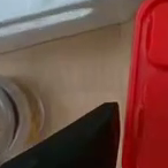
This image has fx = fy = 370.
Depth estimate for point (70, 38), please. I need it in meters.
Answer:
0.202 meters.
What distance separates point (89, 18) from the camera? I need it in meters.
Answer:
0.158 meters.
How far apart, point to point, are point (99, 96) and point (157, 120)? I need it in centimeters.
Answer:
9.0 centimeters.
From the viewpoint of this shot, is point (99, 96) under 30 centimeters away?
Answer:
Yes.
